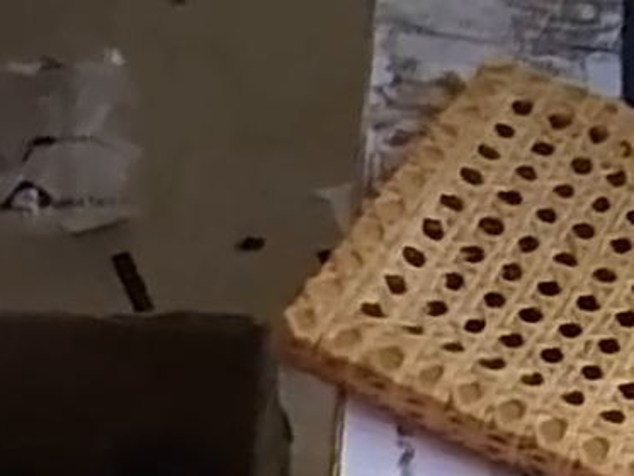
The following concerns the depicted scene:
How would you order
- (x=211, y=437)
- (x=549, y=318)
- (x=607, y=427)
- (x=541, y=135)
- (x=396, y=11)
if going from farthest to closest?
(x=211, y=437) > (x=396, y=11) > (x=541, y=135) > (x=549, y=318) > (x=607, y=427)

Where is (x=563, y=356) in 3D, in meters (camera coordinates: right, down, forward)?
(0.123, 0.059, 0.656)

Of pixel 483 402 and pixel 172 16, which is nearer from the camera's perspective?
pixel 483 402

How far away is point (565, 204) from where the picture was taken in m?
0.733

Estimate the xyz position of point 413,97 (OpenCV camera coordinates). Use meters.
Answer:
(0.060, -0.087, 0.821)

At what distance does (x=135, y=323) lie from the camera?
1116 mm

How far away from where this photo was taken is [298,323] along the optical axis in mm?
667

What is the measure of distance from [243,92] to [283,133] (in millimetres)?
81

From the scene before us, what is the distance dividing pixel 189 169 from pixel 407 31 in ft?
3.218

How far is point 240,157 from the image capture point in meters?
1.814

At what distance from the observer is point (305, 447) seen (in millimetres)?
1478

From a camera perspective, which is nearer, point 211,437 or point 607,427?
point 607,427

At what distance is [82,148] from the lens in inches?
67.45

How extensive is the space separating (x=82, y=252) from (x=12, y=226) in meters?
0.097

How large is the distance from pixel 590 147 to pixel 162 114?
116.1cm

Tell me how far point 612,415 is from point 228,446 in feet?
1.744

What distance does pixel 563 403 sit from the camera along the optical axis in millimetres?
628

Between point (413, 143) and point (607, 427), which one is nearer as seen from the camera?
point (607, 427)

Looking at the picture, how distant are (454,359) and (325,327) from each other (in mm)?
66

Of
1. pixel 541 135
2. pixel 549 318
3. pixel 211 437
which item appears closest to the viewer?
pixel 549 318

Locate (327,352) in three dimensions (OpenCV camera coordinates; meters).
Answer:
(0.005, 0.056, 0.649)

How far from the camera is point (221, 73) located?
1.834 m

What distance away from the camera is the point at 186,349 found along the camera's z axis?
1.106m
